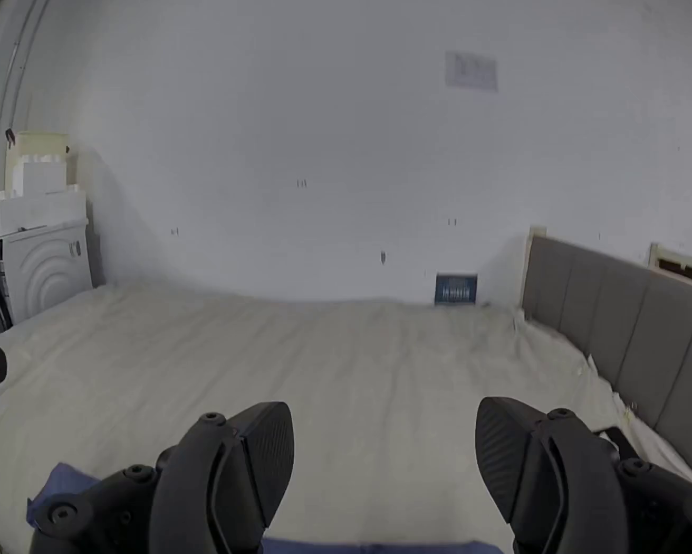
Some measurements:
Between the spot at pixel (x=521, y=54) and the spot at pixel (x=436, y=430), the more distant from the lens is the spot at pixel (x=521, y=54).
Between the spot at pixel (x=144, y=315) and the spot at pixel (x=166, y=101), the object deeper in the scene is the spot at pixel (x=166, y=101).
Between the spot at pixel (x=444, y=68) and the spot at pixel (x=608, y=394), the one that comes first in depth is the spot at pixel (x=608, y=394).
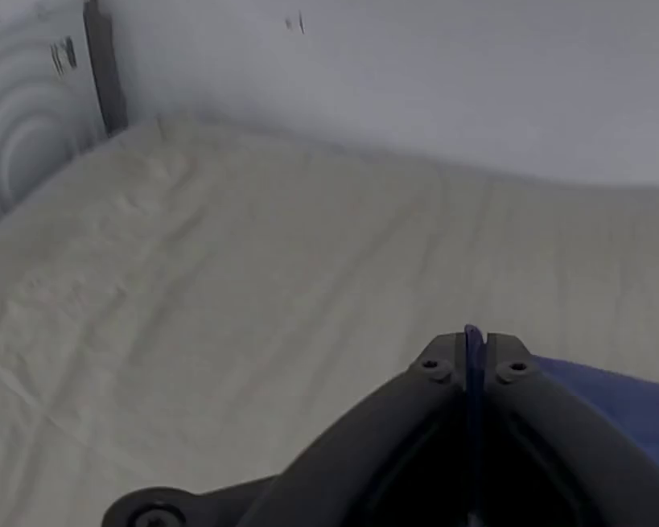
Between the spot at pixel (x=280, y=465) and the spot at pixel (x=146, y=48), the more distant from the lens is the spot at pixel (x=146, y=48).
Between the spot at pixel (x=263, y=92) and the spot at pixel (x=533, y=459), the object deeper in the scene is the spot at pixel (x=263, y=92).
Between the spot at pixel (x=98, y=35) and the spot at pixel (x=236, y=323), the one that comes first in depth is the spot at pixel (x=236, y=323).
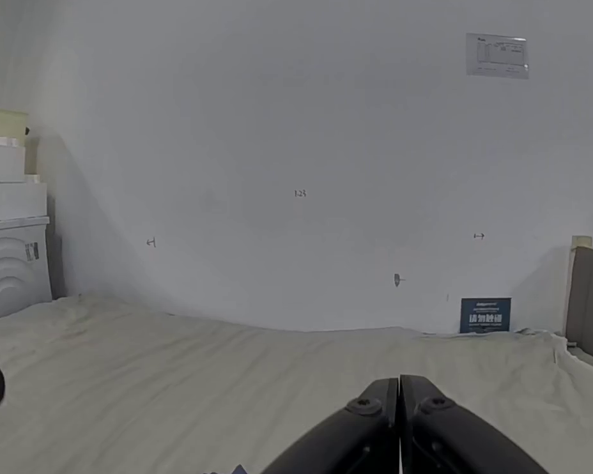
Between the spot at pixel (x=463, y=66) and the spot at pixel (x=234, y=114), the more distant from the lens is the spot at pixel (x=234, y=114).
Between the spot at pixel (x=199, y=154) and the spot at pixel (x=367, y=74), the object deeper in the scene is the spot at pixel (x=199, y=154).
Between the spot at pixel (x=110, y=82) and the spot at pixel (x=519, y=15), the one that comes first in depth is the spot at pixel (x=519, y=15).
